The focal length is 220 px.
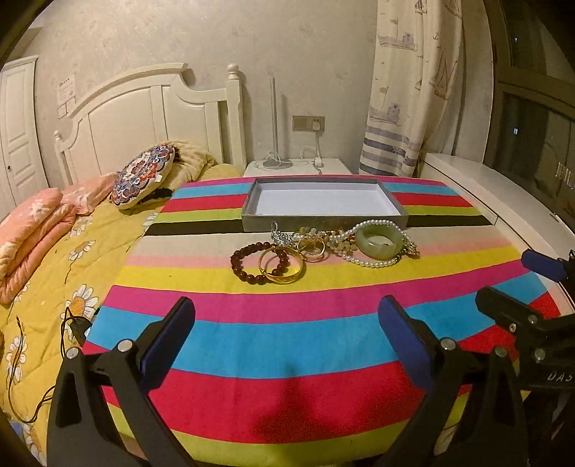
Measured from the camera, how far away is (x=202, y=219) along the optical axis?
0.413m

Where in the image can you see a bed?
(53, 270)

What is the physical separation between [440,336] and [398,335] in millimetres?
186

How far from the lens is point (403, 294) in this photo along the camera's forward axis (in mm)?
253

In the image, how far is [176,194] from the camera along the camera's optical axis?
1.715 feet

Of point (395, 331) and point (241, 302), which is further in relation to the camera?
point (241, 302)

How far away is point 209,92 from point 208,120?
0.159m

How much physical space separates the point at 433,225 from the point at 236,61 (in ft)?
3.784

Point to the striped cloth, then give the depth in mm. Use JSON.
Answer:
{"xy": [287, 341], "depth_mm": 214}

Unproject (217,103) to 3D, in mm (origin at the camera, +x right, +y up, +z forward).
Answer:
(-354, 682, 955)

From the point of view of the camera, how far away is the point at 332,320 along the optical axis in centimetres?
23.2

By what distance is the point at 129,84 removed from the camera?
0.795 metres

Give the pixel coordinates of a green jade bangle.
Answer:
[379, 242]

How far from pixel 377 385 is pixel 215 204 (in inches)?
17.15

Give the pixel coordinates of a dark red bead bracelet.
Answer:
(251, 261)

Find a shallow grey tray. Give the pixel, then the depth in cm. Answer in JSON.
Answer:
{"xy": [325, 217], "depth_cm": 35.2}

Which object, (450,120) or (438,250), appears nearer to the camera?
(438,250)

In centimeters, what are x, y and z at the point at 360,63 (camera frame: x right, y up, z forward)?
(39.8, 93.3, 87.1)

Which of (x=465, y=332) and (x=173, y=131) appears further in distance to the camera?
(x=173, y=131)

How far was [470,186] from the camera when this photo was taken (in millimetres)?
456

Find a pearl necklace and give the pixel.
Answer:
(373, 264)

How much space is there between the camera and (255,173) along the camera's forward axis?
3.373 ft

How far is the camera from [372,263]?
0.969 ft
